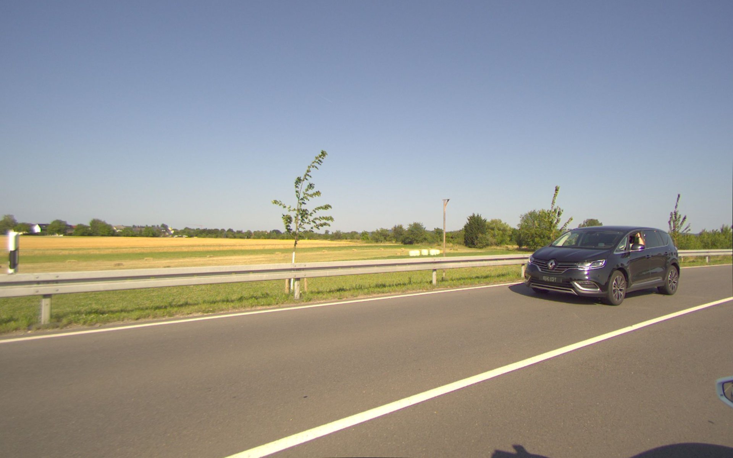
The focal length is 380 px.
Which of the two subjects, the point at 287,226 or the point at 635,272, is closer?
the point at 635,272

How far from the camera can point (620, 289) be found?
8.24 meters

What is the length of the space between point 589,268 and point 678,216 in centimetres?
2680

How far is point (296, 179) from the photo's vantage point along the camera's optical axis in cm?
1111

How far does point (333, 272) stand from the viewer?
831 cm

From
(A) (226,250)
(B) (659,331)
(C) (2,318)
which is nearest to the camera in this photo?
(B) (659,331)

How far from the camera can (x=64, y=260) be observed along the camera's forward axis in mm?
45250

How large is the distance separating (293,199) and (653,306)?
30.6ft

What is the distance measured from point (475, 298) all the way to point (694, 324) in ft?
11.9

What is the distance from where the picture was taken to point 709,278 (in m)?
12.3

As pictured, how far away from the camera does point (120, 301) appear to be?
64.9 ft

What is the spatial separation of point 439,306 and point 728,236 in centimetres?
8617

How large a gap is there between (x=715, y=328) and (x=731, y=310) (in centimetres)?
236

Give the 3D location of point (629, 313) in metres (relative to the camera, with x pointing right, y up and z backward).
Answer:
(4.73, -1.44, -6.83)

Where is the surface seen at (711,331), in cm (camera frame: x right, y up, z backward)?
(528, -147, -579)

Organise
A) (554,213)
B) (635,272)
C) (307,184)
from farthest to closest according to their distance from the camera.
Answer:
(554,213)
(307,184)
(635,272)

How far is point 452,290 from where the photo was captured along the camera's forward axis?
8.89 m

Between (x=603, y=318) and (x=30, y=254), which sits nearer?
(x=603, y=318)

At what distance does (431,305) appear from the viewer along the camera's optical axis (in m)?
7.20

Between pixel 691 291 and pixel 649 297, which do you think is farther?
pixel 691 291

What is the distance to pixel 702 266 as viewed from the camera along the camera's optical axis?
1664 centimetres

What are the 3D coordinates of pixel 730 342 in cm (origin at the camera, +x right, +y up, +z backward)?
(506, -149, -527)

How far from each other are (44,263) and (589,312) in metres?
52.7
